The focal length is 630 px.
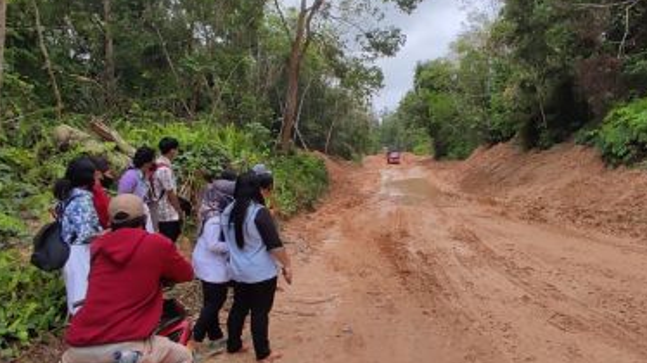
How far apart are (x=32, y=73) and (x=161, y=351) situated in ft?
45.2

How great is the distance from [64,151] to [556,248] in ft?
24.8

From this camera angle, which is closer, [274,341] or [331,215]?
[274,341]

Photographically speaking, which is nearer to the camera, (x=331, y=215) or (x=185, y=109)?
(x=331, y=215)

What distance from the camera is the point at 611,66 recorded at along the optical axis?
1792 cm

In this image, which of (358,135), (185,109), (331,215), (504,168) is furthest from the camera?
(358,135)

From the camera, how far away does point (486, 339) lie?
221 inches

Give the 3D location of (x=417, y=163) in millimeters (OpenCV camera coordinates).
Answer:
(8171, -1554, 53924)

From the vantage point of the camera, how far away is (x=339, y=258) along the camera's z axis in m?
10.0

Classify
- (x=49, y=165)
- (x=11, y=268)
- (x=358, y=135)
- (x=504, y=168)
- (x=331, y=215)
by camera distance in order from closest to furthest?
(x=11, y=268)
(x=49, y=165)
(x=331, y=215)
(x=504, y=168)
(x=358, y=135)

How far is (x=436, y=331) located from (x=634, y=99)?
14285 mm

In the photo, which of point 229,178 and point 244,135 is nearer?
point 229,178

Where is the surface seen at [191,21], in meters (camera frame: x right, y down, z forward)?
(-3.88, -4.73, 18.97)

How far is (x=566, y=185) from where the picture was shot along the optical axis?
670 inches

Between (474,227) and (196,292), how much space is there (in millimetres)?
6085

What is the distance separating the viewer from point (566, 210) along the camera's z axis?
1415 centimetres

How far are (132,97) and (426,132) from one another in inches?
1369

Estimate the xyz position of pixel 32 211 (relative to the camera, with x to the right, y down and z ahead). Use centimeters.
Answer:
(-336, 35, 754)

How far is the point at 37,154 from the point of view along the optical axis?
9077 millimetres

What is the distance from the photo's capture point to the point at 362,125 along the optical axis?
53770 mm

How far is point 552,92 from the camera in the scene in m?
21.6

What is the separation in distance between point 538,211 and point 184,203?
9198 millimetres

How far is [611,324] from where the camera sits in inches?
227
